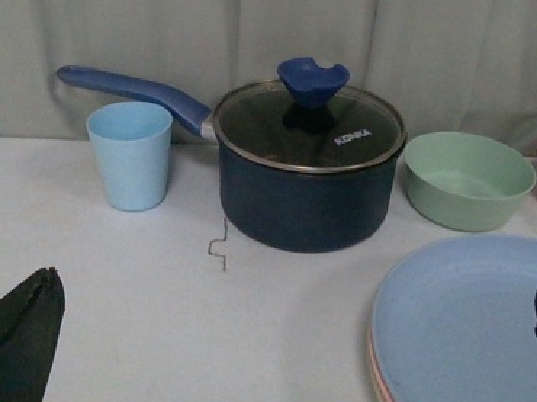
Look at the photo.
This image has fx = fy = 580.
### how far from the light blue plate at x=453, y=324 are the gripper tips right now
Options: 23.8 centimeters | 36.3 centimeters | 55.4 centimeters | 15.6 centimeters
36.3 centimeters

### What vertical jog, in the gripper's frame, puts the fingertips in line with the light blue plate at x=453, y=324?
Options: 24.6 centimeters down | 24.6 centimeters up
24.6 centimeters down

